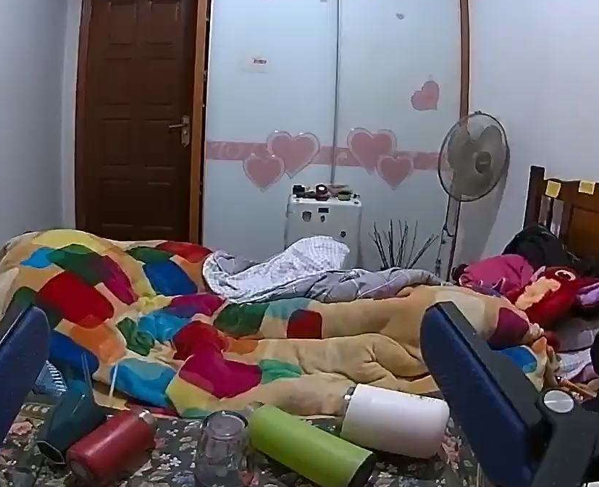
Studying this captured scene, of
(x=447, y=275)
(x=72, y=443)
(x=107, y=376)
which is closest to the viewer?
(x=72, y=443)

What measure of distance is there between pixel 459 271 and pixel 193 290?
108.9 cm

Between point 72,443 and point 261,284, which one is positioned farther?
point 261,284

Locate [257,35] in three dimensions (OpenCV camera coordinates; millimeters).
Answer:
(-206, -1109, 2194)

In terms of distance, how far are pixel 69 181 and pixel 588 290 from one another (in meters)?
3.066

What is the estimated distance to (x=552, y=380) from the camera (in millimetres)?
979

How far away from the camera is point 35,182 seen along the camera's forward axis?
2.354 m

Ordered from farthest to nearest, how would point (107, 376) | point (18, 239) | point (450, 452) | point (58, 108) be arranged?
1. point (58, 108)
2. point (18, 239)
3. point (107, 376)
4. point (450, 452)

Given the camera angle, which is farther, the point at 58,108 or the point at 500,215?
the point at 58,108

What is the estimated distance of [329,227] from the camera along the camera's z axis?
2146 mm

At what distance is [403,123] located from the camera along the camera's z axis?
94.70 inches

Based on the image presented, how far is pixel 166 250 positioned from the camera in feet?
4.412

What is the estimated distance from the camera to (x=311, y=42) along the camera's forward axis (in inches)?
88.03

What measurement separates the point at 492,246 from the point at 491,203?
0.229 m

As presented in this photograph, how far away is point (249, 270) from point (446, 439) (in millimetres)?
842

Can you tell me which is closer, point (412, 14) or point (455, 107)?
point (412, 14)

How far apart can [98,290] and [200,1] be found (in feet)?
5.835

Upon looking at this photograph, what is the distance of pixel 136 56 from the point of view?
266.7 centimetres

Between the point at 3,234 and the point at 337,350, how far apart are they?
6.397 ft

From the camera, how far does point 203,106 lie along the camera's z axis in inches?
88.63

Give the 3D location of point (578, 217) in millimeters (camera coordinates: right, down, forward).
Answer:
(1068, -58, 1457)

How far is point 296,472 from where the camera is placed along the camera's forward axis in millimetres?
498

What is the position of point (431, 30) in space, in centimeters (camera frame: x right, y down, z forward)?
(80.0, -119.0, 228.7)
